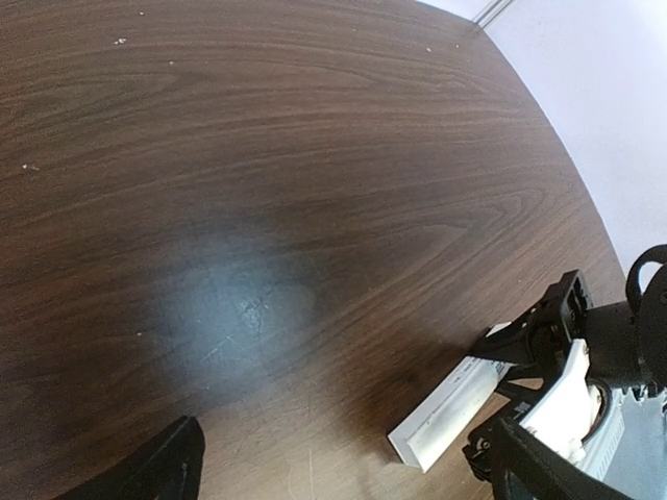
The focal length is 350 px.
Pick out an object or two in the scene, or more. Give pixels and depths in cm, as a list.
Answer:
- bar [459,401]: 22.8 cm

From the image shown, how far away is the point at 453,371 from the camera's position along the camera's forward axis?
0.251 metres

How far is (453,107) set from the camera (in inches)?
16.15

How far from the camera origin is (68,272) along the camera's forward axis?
15.9 centimetres

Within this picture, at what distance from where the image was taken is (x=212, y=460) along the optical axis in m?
0.165

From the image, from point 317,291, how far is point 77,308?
0.152 m

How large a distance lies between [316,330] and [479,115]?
394 millimetres

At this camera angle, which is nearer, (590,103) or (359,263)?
(359,263)

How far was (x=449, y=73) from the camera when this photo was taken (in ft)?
1.469

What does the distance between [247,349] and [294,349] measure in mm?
30

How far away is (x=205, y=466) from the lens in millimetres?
162

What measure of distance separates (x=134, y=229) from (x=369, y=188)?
18.3 cm

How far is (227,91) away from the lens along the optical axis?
0.831 feet

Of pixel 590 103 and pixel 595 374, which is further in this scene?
pixel 590 103

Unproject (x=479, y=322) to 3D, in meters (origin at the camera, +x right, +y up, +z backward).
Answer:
(0.124, -0.055, -0.297)

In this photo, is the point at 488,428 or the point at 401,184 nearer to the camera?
the point at 488,428

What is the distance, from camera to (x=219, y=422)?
0.175 meters

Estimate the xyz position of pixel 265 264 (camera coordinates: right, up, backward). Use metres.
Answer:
(-0.049, -0.002, -0.221)
